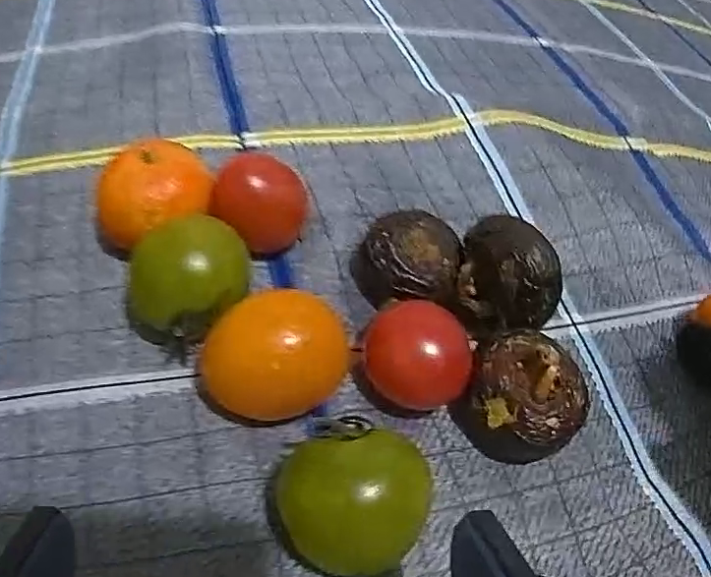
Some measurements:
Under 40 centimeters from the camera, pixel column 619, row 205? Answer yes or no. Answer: Yes
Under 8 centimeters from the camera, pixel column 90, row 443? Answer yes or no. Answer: No
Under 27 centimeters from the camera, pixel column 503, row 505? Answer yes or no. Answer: Yes
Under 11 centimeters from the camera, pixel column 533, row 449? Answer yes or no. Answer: No
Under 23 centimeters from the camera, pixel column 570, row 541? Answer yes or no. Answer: Yes
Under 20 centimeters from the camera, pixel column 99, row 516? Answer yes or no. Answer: Yes
